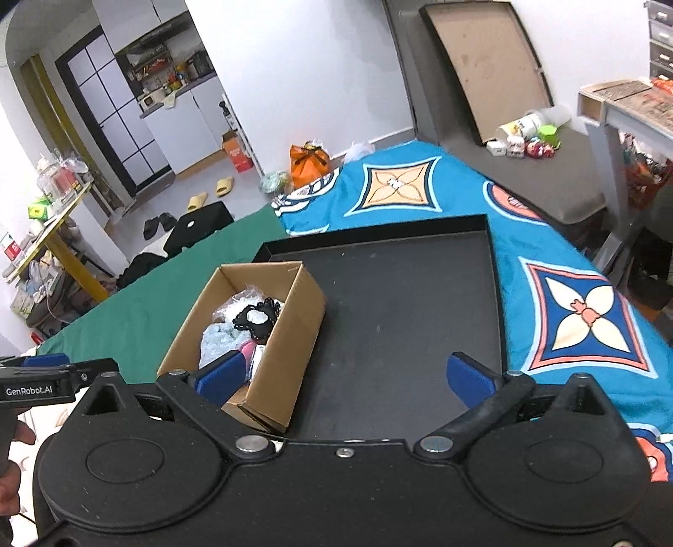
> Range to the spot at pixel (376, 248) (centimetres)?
52
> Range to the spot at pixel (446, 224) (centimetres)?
47
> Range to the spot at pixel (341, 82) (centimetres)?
139
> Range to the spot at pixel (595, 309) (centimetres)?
31
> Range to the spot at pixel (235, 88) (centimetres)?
124
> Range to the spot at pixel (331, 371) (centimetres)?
39
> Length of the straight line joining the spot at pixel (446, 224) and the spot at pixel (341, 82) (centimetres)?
131
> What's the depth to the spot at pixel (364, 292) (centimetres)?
46
